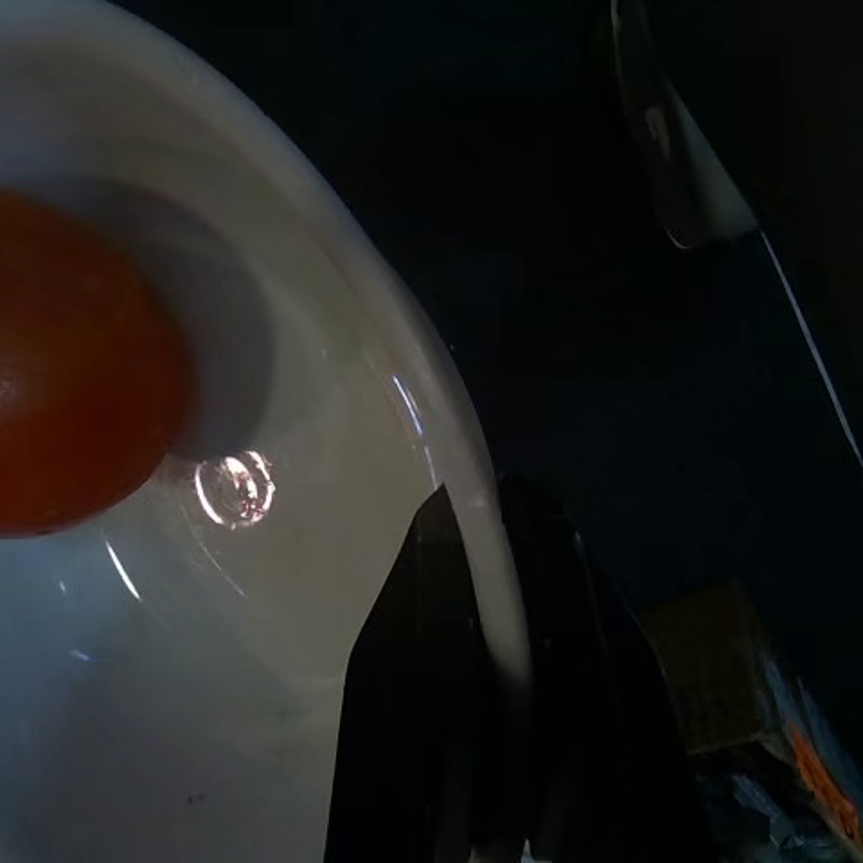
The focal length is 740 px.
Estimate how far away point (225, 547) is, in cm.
14.8
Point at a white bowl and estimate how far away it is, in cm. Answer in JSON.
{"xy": [223, 613], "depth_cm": 15.3}
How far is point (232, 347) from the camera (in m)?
0.124
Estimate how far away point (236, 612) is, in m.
0.151
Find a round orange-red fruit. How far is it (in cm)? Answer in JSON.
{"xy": [17, 362], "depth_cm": 9.9}
